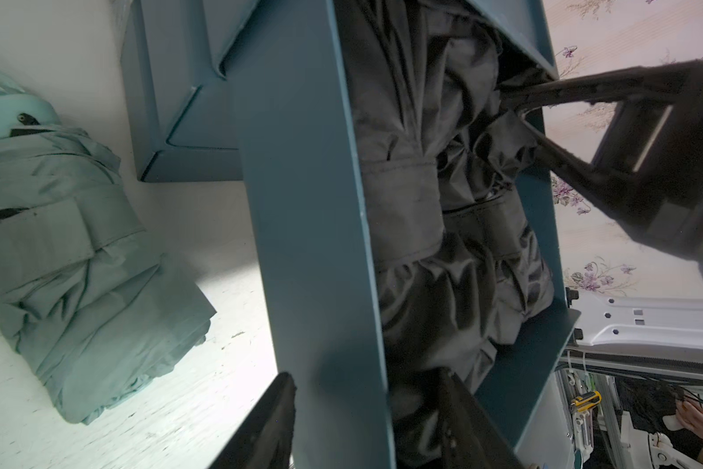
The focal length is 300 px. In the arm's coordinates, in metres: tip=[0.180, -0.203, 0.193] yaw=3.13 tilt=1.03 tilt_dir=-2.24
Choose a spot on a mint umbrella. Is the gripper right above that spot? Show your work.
Mint umbrella: pixel (68, 250)
Spot straight below the gripper: (373, 386)
Gap right in the picture ≈ -0.078 m
Gap up in the picture ≈ 0.049 m
Picture right, in the arm's axes = (cos(yaw), sin(yaw)) = (cos(3.13), sin(3.13)) = (-1.000, 0.012)
Picture up, in the arm's axes = (-sin(yaw), cos(yaw)) = (-0.012, -1.000)
Move = gap right × picture right + gap up × picture up = -0.078 × (-1.000, 0.012) + 0.049 × (-0.012, -1.000) = (0.077, -0.050) m
New position = tip + move = (0.180, -0.203) + (0.077, -0.050) = (0.257, -0.253) m
Distance to move = √(0.077² + (-0.050)²) = 0.092 m
Lined up (within 0.02 m)? 0.092 ≥ 0.02, so no
